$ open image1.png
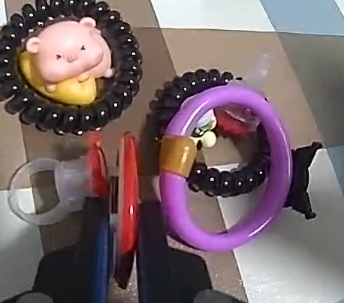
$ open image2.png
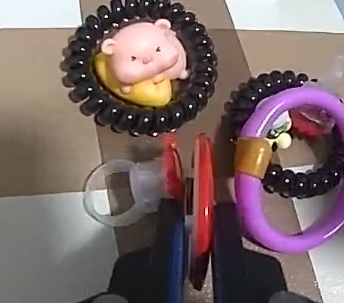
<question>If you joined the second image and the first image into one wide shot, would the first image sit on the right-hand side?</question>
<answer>yes</answer>
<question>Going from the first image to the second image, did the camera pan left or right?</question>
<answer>left</answer>
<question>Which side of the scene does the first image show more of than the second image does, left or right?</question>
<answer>right</answer>
